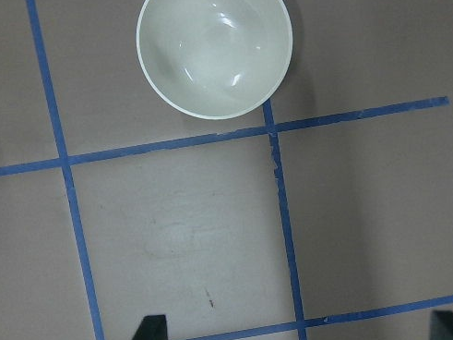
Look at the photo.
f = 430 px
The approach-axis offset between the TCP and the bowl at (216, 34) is 34.0 centimeters.
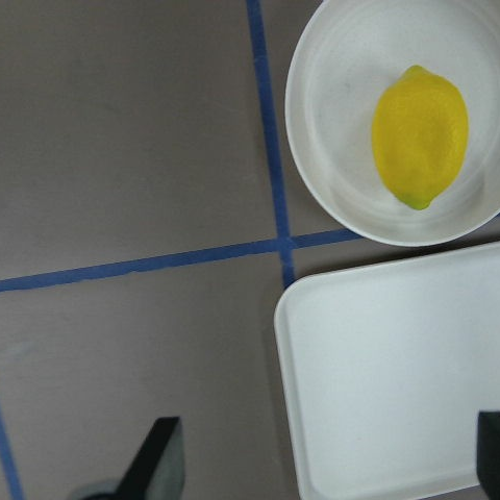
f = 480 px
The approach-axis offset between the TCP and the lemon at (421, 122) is 16.0 centimeters.
